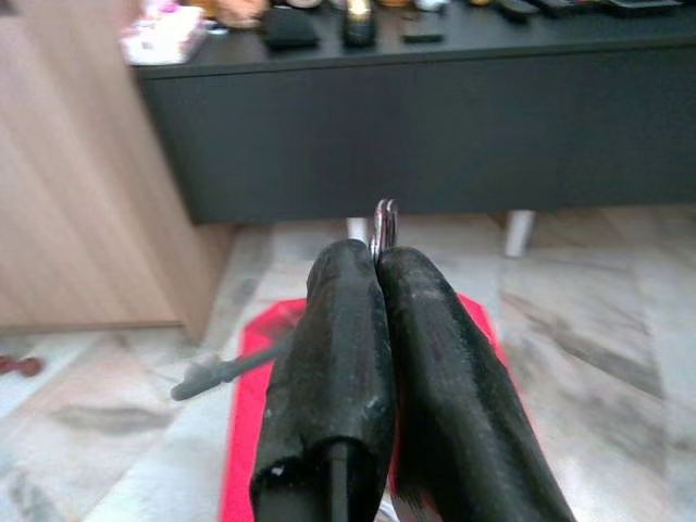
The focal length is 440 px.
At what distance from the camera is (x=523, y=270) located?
1115 mm

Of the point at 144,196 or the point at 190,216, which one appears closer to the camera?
the point at 144,196

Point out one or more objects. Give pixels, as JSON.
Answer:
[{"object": "metal ring", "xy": [385, 220]}]

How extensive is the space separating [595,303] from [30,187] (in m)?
1.17

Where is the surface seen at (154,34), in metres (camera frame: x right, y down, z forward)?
(-0.312, -0.366, 0.709)

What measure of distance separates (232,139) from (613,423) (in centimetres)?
91.0

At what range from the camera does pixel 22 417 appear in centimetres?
90.6

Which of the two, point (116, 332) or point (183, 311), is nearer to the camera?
point (183, 311)

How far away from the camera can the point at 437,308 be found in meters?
0.07

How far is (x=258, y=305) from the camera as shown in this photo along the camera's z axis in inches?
42.91

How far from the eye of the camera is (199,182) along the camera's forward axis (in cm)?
90.5

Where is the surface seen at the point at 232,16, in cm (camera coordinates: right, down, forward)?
(-22.9, -48.6, 87.5)

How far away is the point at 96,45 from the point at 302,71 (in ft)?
1.07

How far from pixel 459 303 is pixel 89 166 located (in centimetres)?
75.6

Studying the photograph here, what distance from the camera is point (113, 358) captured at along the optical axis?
997 mm

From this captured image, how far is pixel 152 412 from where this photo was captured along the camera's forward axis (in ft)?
2.94

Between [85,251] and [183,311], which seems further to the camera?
[183,311]

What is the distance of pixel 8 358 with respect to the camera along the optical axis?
994 mm
